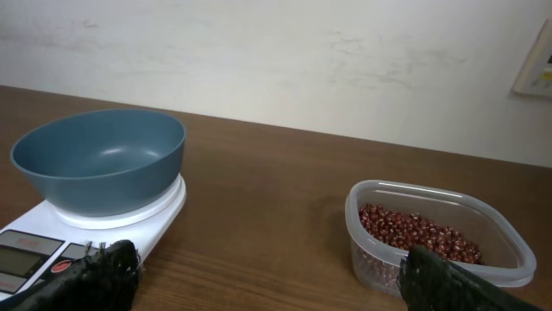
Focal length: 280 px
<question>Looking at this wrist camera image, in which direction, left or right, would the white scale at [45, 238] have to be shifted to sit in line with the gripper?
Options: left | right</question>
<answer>right</answer>
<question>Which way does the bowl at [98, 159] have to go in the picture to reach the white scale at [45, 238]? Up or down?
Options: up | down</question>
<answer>down</answer>
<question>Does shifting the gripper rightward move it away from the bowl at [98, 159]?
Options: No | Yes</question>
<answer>Yes</answer>
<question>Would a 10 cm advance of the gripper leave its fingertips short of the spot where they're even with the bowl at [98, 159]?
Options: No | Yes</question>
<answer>Yes</answer>
